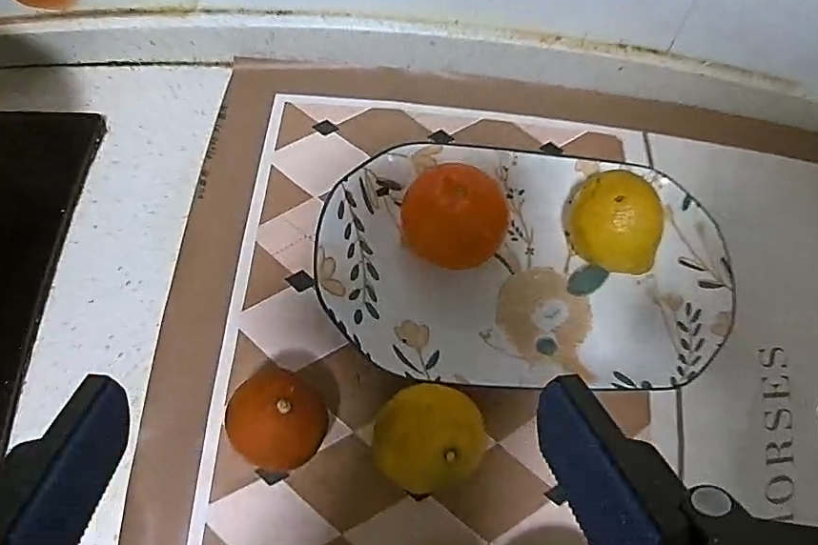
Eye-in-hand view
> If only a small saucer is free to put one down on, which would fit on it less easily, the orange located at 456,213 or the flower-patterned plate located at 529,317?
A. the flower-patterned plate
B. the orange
A
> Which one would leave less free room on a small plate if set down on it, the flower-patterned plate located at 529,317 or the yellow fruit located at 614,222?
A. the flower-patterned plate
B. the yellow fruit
A
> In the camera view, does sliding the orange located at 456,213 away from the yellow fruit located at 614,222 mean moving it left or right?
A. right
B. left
B
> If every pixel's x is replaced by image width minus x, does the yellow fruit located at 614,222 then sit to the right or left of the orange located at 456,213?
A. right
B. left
B
